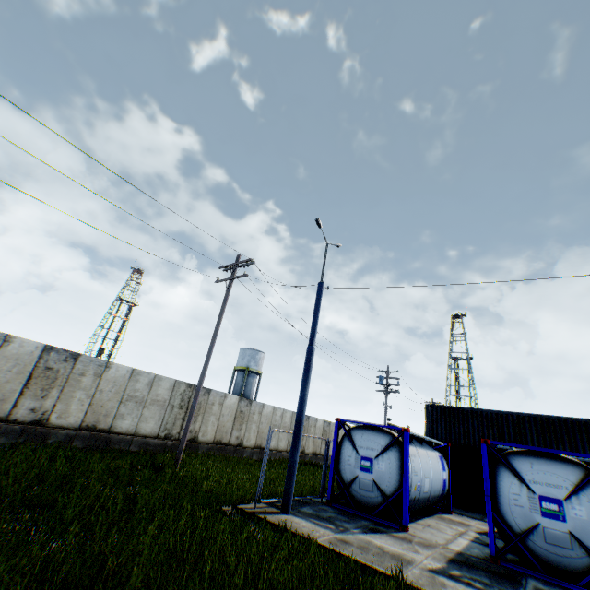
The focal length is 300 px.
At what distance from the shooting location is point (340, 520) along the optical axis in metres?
9.10

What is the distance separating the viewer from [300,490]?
11.8m

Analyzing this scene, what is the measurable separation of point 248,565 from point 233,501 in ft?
15.5

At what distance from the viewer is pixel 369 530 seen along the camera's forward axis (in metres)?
8.61

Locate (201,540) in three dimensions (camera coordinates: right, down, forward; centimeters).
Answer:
(-159, 417, 500)

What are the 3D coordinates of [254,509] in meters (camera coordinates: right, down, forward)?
(-1.16, 6.18, 8.51)

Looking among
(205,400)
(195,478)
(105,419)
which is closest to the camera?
(195,478)

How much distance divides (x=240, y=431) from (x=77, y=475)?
12.4 metres

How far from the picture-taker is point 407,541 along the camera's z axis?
27.0ft

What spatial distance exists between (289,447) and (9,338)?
18670 mm

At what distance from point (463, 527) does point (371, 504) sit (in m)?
4.36

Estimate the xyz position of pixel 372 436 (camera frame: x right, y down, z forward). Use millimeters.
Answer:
(2960, 5378, 11211)

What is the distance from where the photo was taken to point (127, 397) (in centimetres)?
1409

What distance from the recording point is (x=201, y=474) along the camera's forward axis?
10156 millimetres

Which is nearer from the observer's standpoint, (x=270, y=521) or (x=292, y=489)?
(x=270, y=521)

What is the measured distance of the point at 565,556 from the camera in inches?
289

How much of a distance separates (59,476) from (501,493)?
1219 centimetres

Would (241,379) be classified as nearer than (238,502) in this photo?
No

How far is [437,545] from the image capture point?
845cm

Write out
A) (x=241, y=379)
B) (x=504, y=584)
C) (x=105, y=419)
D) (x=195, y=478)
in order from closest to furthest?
(x=504, y=584), (x=195, y=478), (x=105, y=419), (x=241, y=379)

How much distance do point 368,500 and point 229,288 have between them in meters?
10.3

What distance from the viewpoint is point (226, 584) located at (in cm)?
402

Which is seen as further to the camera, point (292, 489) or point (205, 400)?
point (205, 400)
